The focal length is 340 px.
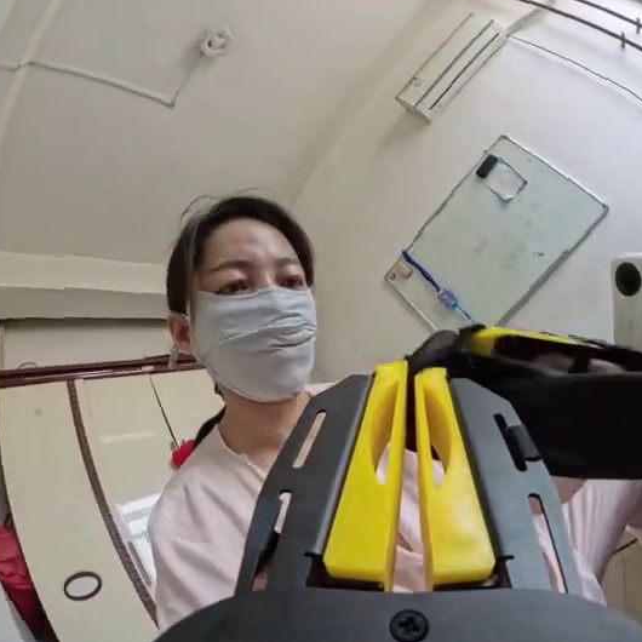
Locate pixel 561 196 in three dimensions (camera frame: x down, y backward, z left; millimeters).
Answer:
(-887, -1780, -1523)

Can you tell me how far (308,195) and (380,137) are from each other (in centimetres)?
89.6

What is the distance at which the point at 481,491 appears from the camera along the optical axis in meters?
0.062

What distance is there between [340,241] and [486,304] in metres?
1.406

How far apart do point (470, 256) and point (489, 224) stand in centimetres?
26.6

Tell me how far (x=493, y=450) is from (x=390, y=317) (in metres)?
2.600

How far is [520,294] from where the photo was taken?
1959mm

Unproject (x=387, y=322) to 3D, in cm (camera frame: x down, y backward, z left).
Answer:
(0.9, -264.6, -51.9)

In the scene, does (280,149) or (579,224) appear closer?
(579,224)

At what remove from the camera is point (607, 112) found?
4.998 feet

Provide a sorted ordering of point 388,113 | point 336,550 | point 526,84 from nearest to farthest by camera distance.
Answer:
point 336,550, point 526,84, point 388,113

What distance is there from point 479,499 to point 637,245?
237.7 cm

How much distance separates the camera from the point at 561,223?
178.1 cm

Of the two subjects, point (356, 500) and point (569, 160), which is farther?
point (569, 160)

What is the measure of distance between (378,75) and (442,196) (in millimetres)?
1388

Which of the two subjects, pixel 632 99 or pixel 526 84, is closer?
pixel 632 99

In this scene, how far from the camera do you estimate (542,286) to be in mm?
1864

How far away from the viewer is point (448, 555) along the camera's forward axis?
0.168 feet

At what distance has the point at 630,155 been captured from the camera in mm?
1442

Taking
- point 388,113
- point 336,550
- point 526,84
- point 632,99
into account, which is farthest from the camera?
point 388,113

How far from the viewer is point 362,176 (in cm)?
284.5

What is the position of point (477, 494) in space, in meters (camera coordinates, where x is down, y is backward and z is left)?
(0.039, -0.063, -0.034)

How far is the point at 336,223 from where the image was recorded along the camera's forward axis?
9.897ft
